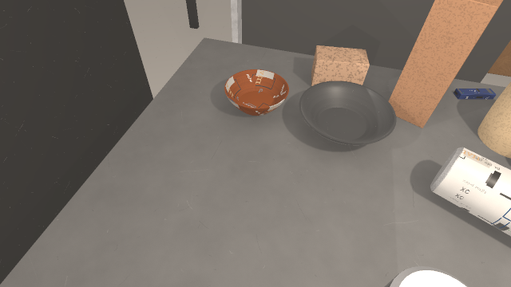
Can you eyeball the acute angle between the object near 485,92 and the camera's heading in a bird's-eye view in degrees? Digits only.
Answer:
87
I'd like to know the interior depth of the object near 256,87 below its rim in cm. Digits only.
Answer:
3.1
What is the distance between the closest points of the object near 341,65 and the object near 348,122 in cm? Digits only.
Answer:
2.4
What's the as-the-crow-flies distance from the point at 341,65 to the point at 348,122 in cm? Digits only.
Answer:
10.4
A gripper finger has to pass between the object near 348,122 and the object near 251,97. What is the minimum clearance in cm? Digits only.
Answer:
2.1
